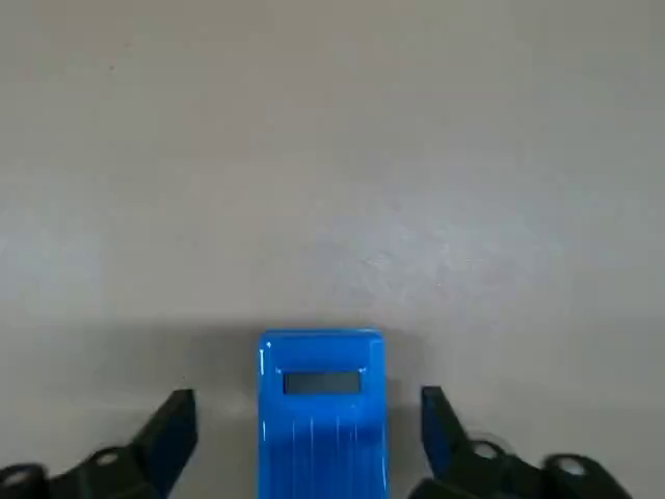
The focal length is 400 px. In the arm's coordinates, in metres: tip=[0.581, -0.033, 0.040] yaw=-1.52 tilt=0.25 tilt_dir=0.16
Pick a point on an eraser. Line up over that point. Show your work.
Eraser: pixel (323, 416)
Going straight down, the gripper lands at: (311, 392)
Error right in the image ~ 0.005 m
Error up in the image ~ -0.009 m
Image right, in the arm's axes = (cos(yaw), sin(yaw)) = (cos(-1.52), sin(-1.52)) = (0.051, -0.999)
Image up, in the arm's axes = (-sin(yaw), cos(yaw)) = (0.999, 0.051)
Move = error right * image right + error up * image up = 0.005 * (0.051, -0.999) + (-0.009) * (0.999, 0.051) = (-0.009, -0.005) m
Target = tip + move = (0.581, -0.033) + (-0.009, -0.005) = (0.572, -0.038) m
Distance to move = sqrt((-0.009)**2 + (-0.005)**2) = 0.010 m
Lined up to begin with (within 0.02 m)? 0.010 < 0.02, so yes
